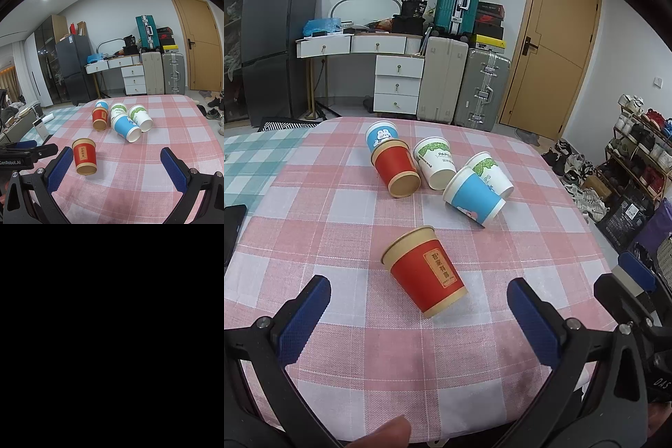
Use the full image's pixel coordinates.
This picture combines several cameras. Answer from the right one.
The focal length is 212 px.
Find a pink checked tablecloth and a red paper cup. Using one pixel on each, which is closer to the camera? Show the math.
Pink checked tablecloth: at (341, 221), depth ~ 30.7 cm
Red paper cup: at (428, 273), depth ~ 20.4 cm
Compare the depths: 20.4 < 30.7
Closer: red paper cup
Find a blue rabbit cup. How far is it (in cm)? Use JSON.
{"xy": [381, 133], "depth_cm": 38.8}
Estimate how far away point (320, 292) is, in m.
0.098
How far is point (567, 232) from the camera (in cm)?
36.4
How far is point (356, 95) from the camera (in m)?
1.825
